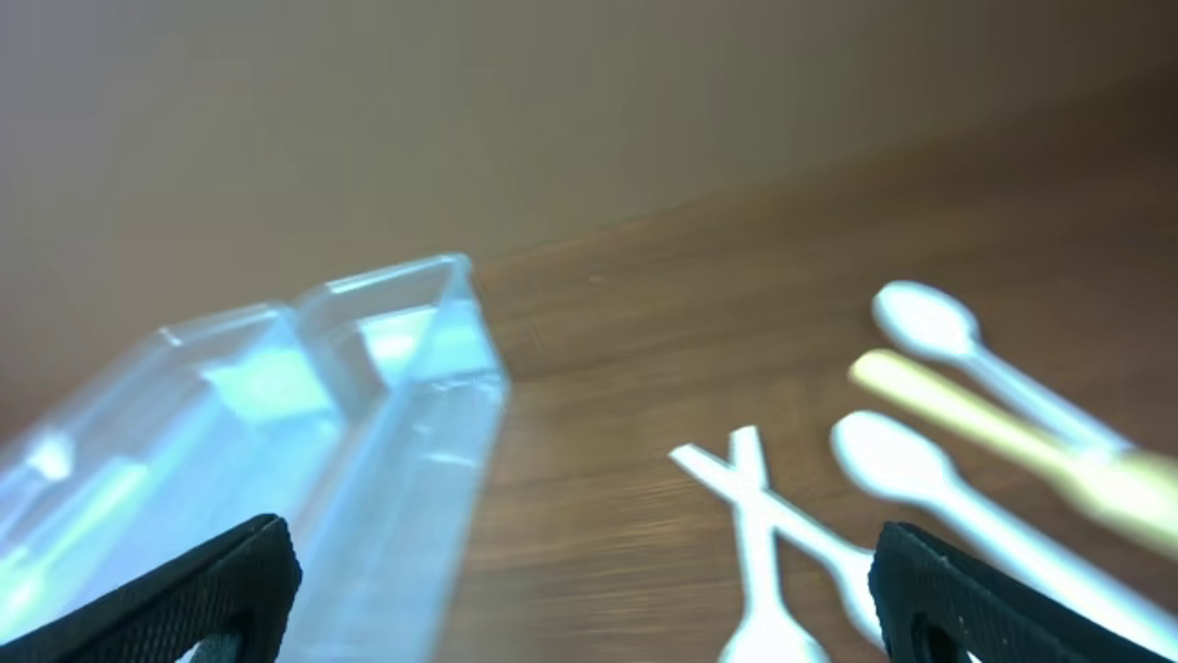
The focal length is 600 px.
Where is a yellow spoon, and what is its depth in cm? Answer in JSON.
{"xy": [1118, 488], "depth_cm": 23.2}
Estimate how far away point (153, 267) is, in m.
0.655
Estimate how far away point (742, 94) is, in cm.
52.1
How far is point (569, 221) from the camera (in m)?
0.599
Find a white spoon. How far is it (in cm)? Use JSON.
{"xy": [926, 321], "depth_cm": 33.7}
